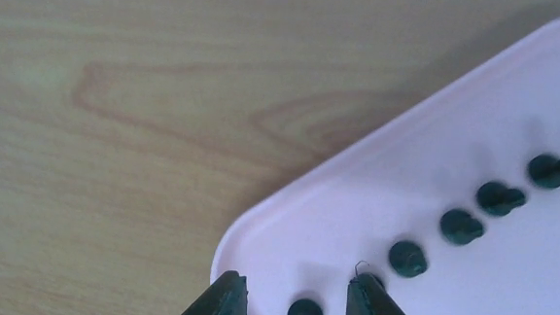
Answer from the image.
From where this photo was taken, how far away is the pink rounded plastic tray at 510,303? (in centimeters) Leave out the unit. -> 16.3
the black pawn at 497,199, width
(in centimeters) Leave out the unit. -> 1.3
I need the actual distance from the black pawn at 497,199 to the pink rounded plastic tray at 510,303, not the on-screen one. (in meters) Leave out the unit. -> 0.046
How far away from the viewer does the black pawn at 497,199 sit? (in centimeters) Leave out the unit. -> 16.1
